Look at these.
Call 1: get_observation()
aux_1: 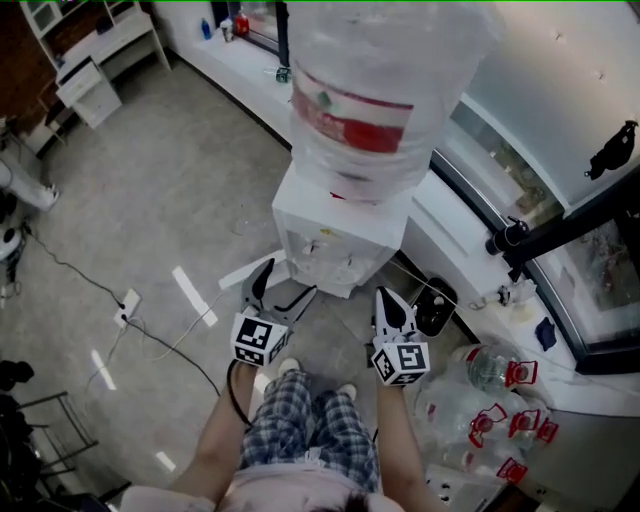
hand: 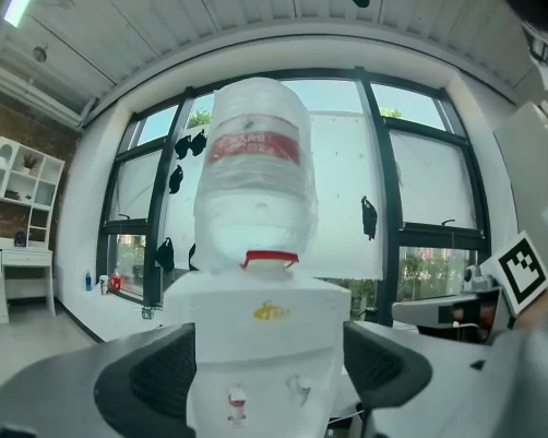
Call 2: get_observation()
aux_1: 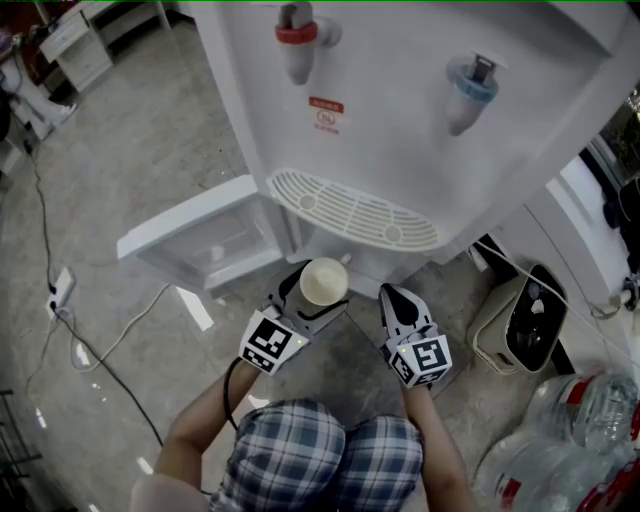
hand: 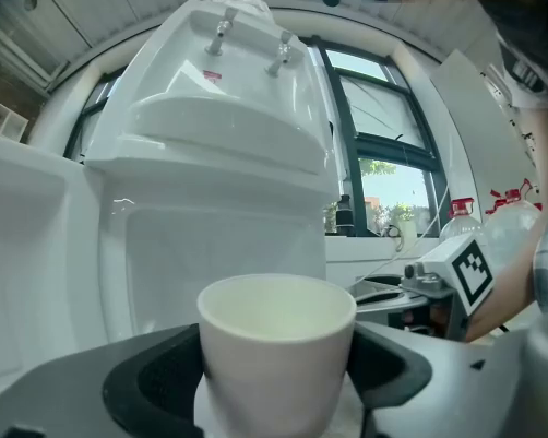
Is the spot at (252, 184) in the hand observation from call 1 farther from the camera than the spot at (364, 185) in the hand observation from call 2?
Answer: no
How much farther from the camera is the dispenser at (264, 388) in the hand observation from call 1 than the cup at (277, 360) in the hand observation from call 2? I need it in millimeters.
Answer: 138mm
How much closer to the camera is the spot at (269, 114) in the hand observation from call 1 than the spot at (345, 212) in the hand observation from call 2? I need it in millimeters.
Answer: 538mm
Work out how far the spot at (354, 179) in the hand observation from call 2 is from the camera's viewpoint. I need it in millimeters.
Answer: about 955mm
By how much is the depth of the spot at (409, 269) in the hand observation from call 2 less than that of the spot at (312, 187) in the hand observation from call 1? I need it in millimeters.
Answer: 181mm
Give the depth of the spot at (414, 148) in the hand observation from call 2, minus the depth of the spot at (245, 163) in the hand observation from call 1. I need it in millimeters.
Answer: 797mm
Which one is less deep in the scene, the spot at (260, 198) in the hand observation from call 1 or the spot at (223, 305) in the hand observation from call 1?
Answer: the spot at (223, 305) in the hand observation from call 1
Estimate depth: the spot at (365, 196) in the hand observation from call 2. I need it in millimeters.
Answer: about 1021mm
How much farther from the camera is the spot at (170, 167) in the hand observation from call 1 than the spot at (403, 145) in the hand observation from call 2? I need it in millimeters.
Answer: 256mm
